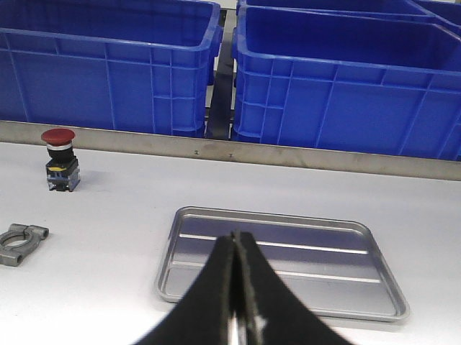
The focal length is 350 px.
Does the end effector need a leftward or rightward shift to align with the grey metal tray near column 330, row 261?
right
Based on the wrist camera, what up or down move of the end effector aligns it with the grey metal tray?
166 millimetres down
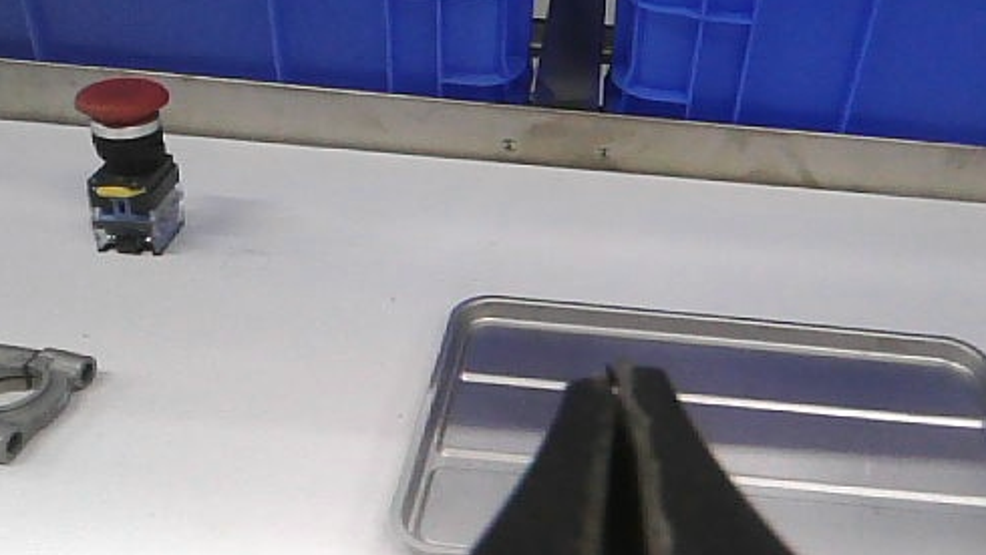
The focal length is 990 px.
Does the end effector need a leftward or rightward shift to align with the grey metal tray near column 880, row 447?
right
